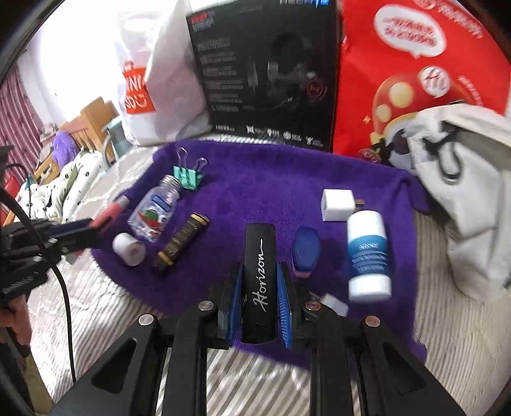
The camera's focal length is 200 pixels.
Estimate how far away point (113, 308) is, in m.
0.164
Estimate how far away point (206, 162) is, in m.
0.269
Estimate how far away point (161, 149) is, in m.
0.267
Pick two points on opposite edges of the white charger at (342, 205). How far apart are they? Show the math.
True span ≈ 3.2 cm
Opposite edges: (342, 189), (342, 221)
Span in pixels = 221 - 189 = 32 px
